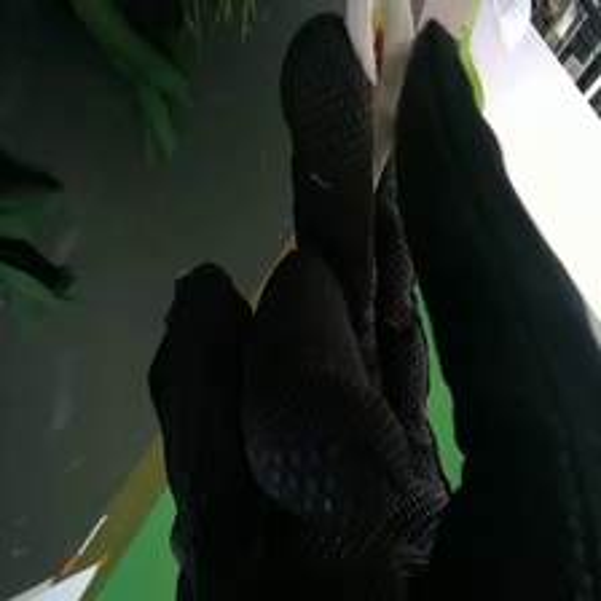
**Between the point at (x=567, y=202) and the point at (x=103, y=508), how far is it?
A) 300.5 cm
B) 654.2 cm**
A) 300.5 cm

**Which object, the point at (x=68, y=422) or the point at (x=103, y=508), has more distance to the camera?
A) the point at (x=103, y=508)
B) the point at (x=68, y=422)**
A) the point at (x=103, y=508)

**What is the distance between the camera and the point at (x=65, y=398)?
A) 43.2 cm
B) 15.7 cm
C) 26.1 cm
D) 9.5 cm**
B) 15.7 cm

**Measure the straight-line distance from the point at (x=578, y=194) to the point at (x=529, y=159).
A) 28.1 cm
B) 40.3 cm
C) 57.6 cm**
B) 40.3 cm

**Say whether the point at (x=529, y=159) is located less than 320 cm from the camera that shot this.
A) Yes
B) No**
A) Yes

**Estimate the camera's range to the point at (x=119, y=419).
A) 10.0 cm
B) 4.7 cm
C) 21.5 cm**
C) 21.5 cm

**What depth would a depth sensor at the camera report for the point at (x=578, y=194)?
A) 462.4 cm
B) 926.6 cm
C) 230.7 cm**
C) 230.7 cm

